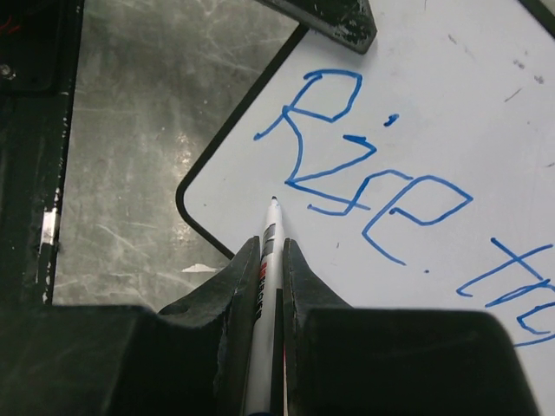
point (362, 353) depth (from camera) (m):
0.031
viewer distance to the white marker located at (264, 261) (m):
0.134
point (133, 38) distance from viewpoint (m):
0.318
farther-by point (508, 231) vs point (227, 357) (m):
0.118
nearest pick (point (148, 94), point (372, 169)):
point (372, 169)
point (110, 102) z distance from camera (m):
0.303
